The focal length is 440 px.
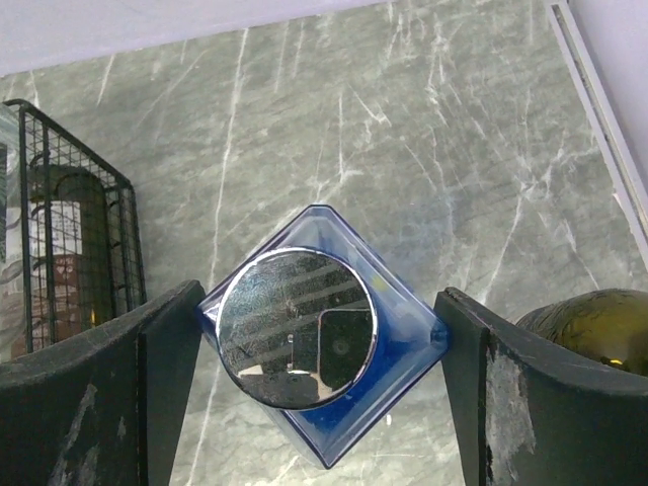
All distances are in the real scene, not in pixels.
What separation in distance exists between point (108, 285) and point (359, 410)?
312 millimetres

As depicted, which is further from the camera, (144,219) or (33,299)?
(144,219)

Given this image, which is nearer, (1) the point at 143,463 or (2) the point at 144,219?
(1) the point at 143,463

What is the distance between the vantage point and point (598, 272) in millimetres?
391

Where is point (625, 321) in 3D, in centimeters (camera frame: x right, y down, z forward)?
(13.1, 3.4, 18.5)

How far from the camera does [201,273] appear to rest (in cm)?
41.7

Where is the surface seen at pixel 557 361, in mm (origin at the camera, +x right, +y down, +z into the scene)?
(43, 22, 80)

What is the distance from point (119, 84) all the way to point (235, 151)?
0.15 metres

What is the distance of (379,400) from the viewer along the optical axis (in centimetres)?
12.2

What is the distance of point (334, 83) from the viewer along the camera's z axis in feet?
1.51

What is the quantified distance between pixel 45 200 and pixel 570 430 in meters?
0.34

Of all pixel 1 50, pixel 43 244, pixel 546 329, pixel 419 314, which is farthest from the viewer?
pixel 1 50

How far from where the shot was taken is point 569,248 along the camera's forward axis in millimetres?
399

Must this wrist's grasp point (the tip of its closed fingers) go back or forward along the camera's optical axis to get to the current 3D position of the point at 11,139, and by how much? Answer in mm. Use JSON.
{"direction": "forward", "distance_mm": 138}

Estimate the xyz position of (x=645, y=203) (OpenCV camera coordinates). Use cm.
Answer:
(31.5, -3.9, 41.5)

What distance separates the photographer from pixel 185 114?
0.46 meters

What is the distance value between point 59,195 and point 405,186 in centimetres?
29.8

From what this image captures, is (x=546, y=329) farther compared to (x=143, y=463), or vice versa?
(x=546, y=329)

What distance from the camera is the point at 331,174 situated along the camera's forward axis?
434 mm

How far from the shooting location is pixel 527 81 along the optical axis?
0.45 m

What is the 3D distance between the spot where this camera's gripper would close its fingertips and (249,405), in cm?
27.2

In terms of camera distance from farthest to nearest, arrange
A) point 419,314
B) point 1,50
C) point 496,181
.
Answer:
point 1,50 → point 496,181 → point 419,314

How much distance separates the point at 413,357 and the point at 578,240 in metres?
0.35

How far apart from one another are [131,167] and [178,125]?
65 millimetres

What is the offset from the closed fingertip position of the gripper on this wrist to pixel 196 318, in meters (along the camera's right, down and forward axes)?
(-0.038, 0.005, -0.014)

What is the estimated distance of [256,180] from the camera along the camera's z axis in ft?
1.44

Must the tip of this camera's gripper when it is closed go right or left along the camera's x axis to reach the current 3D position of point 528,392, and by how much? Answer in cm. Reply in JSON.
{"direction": "right", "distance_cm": 3.6}
